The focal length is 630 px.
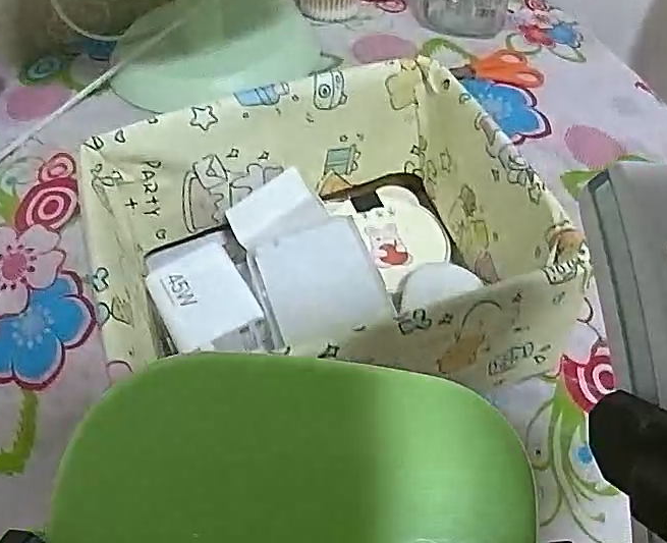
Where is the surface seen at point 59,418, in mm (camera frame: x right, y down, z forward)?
(-144, 75, 300)

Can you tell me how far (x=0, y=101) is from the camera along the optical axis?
478 mm

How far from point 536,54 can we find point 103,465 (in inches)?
20.96

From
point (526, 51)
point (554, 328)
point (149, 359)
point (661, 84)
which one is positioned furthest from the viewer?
point (661, 84)

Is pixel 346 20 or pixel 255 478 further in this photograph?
pixel 346 20

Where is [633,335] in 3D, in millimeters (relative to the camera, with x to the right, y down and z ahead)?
(59, 11, 112)

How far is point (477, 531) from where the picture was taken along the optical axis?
10.2cm

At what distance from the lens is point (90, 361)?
322 millimetres

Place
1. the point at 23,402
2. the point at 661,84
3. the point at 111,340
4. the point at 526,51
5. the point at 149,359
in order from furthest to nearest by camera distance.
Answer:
the point at 661,84
the point at 526,51
the point at 23,402
the point at 149,359
the point at 111,340

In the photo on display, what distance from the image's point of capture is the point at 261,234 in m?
0.322

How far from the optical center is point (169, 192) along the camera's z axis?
32.5 cm

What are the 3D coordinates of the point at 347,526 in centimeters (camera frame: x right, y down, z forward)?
(0.3, 4.3, 10.0)

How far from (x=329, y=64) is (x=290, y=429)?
43.7cm

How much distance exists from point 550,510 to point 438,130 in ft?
0.684

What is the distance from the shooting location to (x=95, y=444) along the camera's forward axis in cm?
10.4

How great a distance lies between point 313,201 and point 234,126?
0.056 m

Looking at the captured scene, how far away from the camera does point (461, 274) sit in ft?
1.068

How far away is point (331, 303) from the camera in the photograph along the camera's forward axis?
292 mm

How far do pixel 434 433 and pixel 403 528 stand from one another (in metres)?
0.018

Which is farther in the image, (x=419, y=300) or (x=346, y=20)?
(x=346, y=20)

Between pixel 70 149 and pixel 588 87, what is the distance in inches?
16.71

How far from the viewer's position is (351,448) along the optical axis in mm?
106
